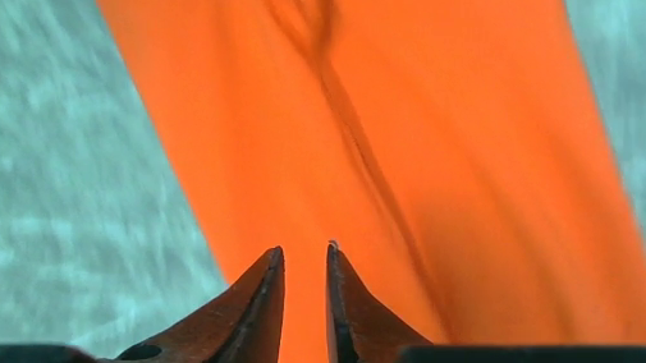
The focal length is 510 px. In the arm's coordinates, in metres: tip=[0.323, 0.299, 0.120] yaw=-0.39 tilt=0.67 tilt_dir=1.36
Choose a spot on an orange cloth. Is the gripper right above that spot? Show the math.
Orange cloth: at (354, 64)
Where the gripper would land: (341, 193)
Error right in the picture ≈ 0.006 m
Error up in the picture ≈ 0.060 m
Picture right, in the arm's axes = (cos(yaw), sin(yaw)) = (cos(-0.39), sin(-0.39)) = (0.925, -0.380)
Picture up, in the arm's axes = (-sin(yaw), cos(yaw)) = (0.380, 0.925)
Move = error right * picture right + error up * picture up = 0.006 * (0.925, -0.380) + 0.060 * (0.380, 0.925) = (0.028, 0.053) m
New position = tip + move = (0.323, 0.299) + (0.028, 0.053) = (0.351, 0.352) m
Length of the move = sqrt(0.028^2 + 0.053^2) = 0.060 m
Lined up (within 0.02 m)? 0.060 >= 0.02, so no
